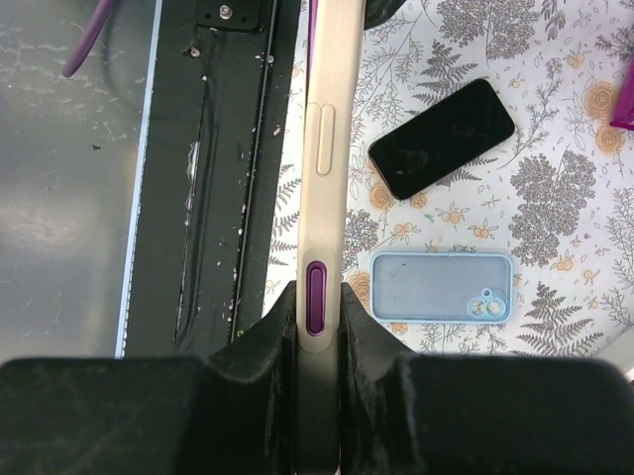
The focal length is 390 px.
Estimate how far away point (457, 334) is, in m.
0.42
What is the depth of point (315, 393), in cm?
9.8
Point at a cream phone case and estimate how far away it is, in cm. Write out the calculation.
Position in the image: (335, 48)
Endpoints: (299, 235), (342, 237)
Span in the image = sqrt((342 - 299)**2 + (237 - 235)**2) = 43 px
Physical span ~ 1.1 cm
Distance from the camera = focal length * physical span / span in the image = 390 * 1.1 / 43 = 10.0 cm
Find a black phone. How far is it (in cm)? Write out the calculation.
Position in the image: (470, 123)
Endpoints: (382, 176), (501, 103)
Span in the image = sqrt((501 - 382)**2 + (176 - 103)**2) = 140 px
Physical span ~ 14.6 cm
Distance from the camera = focal length * physical span / span in the image = 390 * 14.6 / 140 = 40.7 cm
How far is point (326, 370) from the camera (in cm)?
9.9
